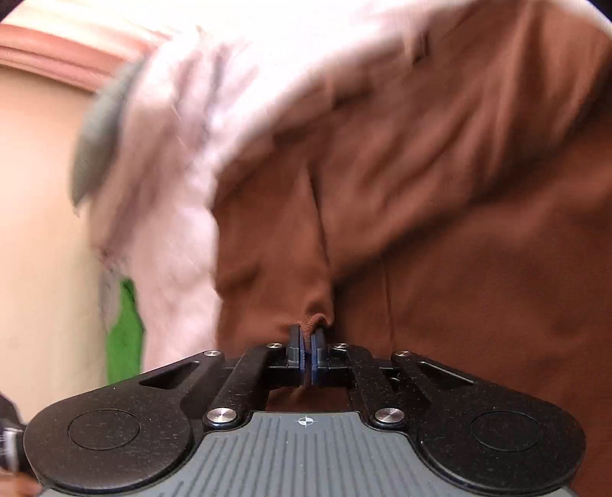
What's the camera's distance to the point at (100,58), in centimeters?
The camera sees the point at (100,58) at a depth of 102.9 cm.
What's the as-the-crow-flies distance from the point at (100,58) to the point at (474,408), in centimeters?
The direct distance between the point at (100,58) and the point at (474,408) works out to 197.0 cm.
What is the depth value of the point at (181,167), in centimeters?
The distance between the lens and the point at (181,167) is 41.4 cm.
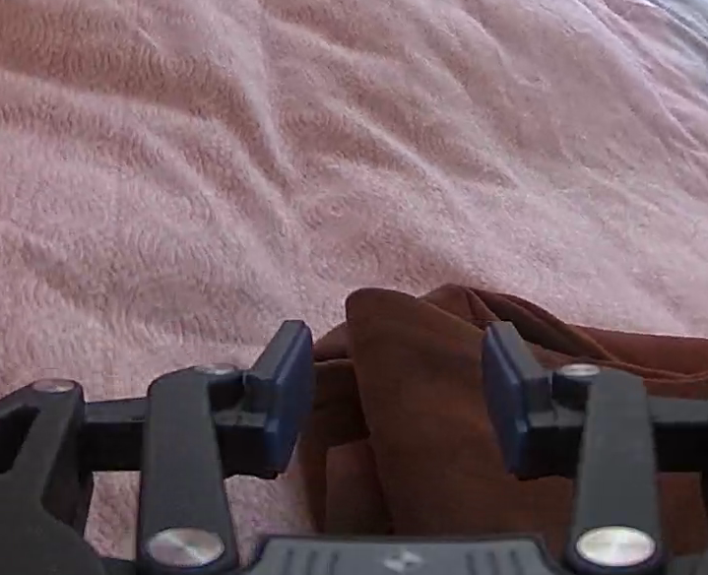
What's the camera's distance to the point at (327,501), in centimeters?
The camera sees the point at (327,501) at a depth of 18.7 cm.
What's the as-the-crow-flies distance from the point at (52,185) to the point at (684,155), in centimeters?
The direct distance between the point at (52,185) and the point at (684,155) works out to 38.8 cm.
What is the depth value of the point at (75,46), in centimeters?
The distance between the lens and the point at (75,46) is 26.1 cm.
